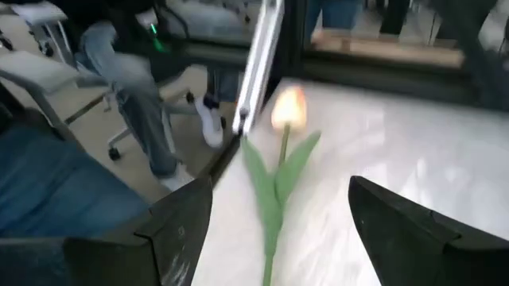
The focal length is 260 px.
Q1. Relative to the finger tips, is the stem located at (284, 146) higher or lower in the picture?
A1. higher

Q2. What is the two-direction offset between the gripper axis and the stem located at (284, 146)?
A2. 0.011 m to the right, 0.022 m down

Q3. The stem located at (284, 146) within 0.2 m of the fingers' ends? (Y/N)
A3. Y

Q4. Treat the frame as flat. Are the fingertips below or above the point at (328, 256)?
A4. above

